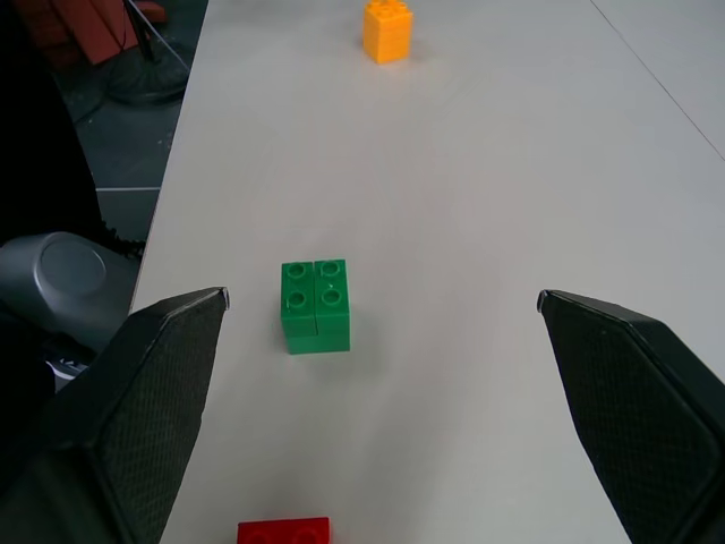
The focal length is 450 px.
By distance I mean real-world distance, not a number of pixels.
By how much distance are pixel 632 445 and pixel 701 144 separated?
14.13 inches

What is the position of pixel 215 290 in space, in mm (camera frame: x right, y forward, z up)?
(-30, 95, -4)

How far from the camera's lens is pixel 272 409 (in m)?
0.20

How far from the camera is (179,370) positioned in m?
0.07

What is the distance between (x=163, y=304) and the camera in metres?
0.08

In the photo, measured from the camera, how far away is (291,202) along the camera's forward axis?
0.28 meters

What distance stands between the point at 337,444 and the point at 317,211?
0.465 feet

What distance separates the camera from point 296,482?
0.607ft

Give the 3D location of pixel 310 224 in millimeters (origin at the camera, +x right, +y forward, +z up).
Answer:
(-28, 272, 28)

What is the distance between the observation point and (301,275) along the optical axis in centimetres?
20.1

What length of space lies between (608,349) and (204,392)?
0.07 meters

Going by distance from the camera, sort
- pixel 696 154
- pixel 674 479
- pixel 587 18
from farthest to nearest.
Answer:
pixel 587 18 > pixel 696 154 > pixel 674 479

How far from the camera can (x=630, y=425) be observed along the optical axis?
6.9 centimetres

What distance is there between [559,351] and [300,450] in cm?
13.5

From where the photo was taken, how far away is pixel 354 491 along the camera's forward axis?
0.18m

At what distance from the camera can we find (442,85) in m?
0.36

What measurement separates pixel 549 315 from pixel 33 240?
0.43 meters

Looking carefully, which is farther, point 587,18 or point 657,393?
point 587,18

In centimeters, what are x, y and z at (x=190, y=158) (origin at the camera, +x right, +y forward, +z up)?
(-11.7, 31.5, 8.0)

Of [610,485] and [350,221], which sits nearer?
[610,485]

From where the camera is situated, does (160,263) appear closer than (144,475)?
No

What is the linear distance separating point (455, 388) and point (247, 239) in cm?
14.5

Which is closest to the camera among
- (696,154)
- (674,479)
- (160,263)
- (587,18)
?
(674,479)
